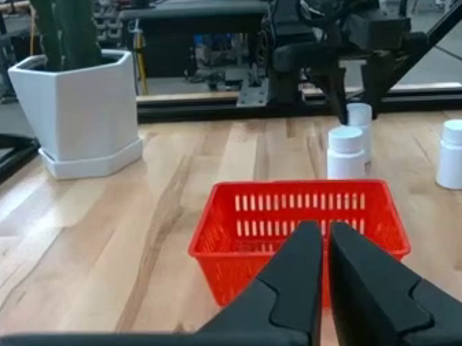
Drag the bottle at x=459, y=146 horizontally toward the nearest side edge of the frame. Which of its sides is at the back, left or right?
left
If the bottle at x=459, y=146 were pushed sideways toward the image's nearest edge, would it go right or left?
right
